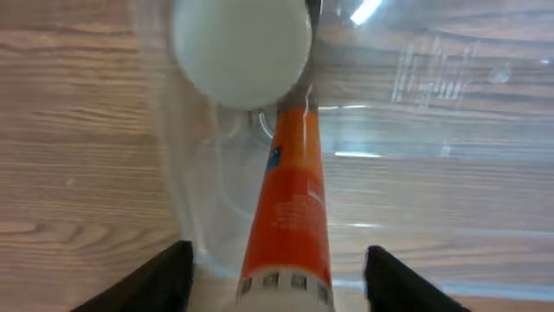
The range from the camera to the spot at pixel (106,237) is 25.5 cm.
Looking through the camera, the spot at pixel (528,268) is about 23.2 cm away.
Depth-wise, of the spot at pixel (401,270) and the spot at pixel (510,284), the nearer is the spot at pixel (401,270).
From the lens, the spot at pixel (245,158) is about 20.4 cm away.
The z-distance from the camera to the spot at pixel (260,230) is 9.1 cm.
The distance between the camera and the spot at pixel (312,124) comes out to 16.6 cm.
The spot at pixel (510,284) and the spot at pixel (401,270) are 25.4 cm apart.
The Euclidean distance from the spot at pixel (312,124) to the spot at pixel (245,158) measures 6.2 cm.
